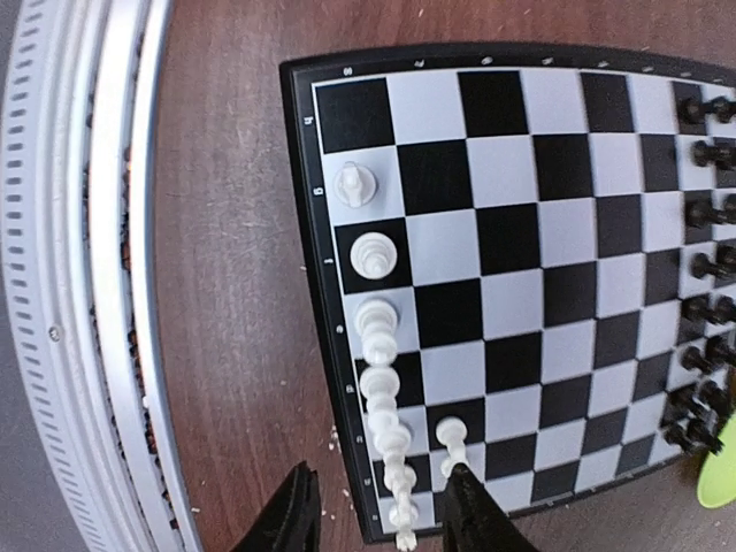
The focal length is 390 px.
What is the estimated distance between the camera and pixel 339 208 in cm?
16.8

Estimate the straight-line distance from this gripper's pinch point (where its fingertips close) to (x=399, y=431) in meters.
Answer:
0.099

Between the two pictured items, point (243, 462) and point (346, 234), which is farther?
point (243, 462)

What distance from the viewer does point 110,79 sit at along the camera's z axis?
0.164m

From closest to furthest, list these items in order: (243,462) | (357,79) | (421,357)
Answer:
(357,79), (421,357), (243,462)

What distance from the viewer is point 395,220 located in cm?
16.9

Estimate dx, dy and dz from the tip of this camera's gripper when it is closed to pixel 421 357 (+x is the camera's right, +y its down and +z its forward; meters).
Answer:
(0.021, -0.015, 0.090)

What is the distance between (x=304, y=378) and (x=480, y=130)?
152 mm

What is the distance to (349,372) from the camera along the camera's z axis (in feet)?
0.602

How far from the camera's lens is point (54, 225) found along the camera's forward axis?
0.177 m

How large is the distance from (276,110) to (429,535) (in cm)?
26.3

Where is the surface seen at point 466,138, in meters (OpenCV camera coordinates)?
(0.041, -0.059, 0.162)

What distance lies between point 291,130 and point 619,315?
18.9 cm

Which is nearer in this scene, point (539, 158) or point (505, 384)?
point (539, 158)

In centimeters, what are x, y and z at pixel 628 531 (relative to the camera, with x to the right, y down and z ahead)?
(22.9, 23.3, 24.5)

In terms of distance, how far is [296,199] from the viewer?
167 millimetres

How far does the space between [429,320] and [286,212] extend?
0.085m

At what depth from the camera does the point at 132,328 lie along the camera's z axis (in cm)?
20.0

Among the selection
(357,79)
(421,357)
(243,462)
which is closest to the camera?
(357,79)

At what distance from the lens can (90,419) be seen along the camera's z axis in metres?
0.205

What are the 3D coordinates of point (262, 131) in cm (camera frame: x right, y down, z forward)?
(-5.3, -6.8, 17.5)

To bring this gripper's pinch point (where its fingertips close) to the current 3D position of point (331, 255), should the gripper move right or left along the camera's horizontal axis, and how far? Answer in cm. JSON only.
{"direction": "left", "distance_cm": 2.0}

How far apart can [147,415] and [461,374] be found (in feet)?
0.643

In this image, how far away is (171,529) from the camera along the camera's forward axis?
0.755ft

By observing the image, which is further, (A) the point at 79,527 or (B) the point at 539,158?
(A) the point at 79,527

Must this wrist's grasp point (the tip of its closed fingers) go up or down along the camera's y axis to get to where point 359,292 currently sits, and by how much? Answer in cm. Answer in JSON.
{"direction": "up", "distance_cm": 4.6}
